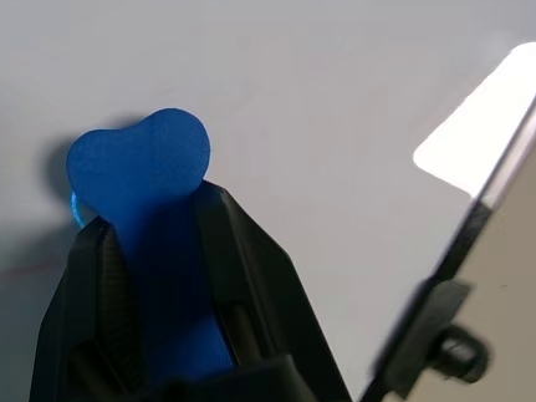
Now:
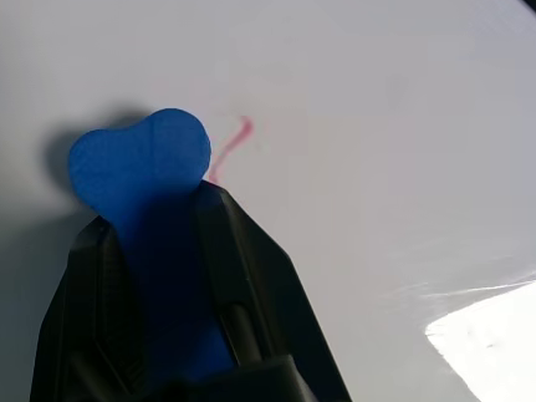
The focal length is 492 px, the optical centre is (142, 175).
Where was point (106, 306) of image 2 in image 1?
on the gripper
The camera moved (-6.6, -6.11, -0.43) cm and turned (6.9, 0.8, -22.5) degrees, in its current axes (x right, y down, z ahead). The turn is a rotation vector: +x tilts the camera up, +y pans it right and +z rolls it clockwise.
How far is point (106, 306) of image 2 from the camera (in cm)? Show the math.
Same point in image 1: it moves with the camera, so can't triangulate
Depth ≈ 9.8 cm
